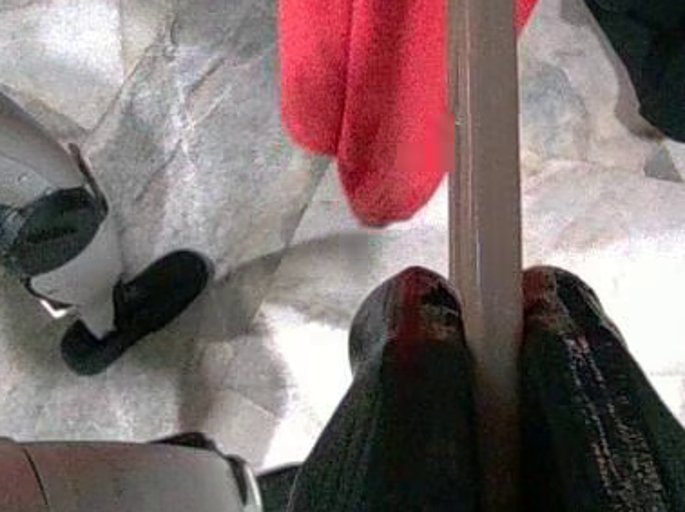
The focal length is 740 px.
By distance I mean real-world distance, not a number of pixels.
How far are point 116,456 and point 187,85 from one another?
26.63 inches

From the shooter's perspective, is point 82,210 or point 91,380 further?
point 91,380

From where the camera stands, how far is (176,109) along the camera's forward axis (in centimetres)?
98.0

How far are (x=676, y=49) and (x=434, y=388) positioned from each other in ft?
2.60

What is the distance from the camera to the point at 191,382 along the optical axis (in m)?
0.86

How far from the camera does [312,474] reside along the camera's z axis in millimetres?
66

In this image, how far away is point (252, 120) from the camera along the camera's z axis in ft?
3.17

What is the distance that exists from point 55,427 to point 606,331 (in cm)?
87.4

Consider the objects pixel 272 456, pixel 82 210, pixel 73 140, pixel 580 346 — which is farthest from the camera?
pixel 73 140

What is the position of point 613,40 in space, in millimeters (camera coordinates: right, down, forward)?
(324, -259, 844)

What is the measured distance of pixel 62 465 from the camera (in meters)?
0.36

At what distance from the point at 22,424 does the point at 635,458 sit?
90.0cm

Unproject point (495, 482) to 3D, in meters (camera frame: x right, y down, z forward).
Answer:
(0.015, 0.023, 0.072)

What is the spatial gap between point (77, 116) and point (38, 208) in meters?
0.48

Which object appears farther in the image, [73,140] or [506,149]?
[73,140]

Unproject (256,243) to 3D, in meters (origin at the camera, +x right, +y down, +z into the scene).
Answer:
(-0.103, -0.015, 0.910)

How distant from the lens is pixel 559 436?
63mm

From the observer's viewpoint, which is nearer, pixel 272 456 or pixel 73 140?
pixel 272 456

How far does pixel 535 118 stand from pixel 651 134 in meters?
0.16

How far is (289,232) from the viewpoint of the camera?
0.91 m

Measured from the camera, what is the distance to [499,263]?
0.257 feet

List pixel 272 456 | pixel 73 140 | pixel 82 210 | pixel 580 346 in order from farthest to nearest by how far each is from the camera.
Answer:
pixel 73 140, pixel 272 456, pixel 82 210, pixel 580 346

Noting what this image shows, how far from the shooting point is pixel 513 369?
7.6 cm
